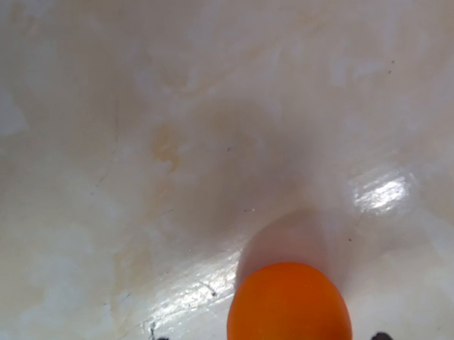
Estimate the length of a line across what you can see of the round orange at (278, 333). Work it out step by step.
True size ≈ 4.1 cm
Edge pixels: (227, 333), (351, 333)
Size in pixels = 351 − 227 = 124 px
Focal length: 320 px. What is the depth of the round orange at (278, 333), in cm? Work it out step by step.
Distance = focal length × true size ÷ size in pixels = 320 × 4.1 ÷ 124 = 10.6 cm
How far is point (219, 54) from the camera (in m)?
0.10
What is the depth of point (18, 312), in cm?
12.7
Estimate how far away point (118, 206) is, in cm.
11.6
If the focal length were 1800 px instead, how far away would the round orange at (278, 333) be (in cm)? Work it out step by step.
Distance = focal length × true size ÷ size in pixels = 1800 × 4.1 ÷ 124 = 59.5 cm
